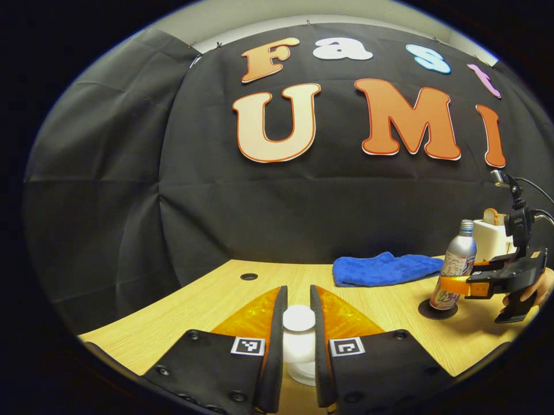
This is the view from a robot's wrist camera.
I need to know: is point <395, 196> over 30 cm from the camera?
A. No B. Yes
Answer: B
I wonder if the white lid seen at <299, 318> is further away from the camera than point <450, 214>.
A. Yes B. No
Answer: B
Could you estimate how much farther point <256, 164> is from the camera than point <365, 320>?
A. 12.7 cm B. 25.8 cm C. 52.4 cm
Answer: C
Under 70 cm from the camera, point <319, 135>?
A. No B. Yes
Answer: B
What's the distance from my viewpoint to point <220, 128>?
A. 40.5 cm B. 17.3 cm C. 26.4 cm D. 62.0 cm
Answer: D
Can you measure the white lid seen at <299, 318> to point <365, 320>?
A. 4.0 cm B. 5.9 cm
Answer: A
Estimate the camera's range to point <395, 294>.
A. 53.2 cm B. 32.6 cm
Answer: B
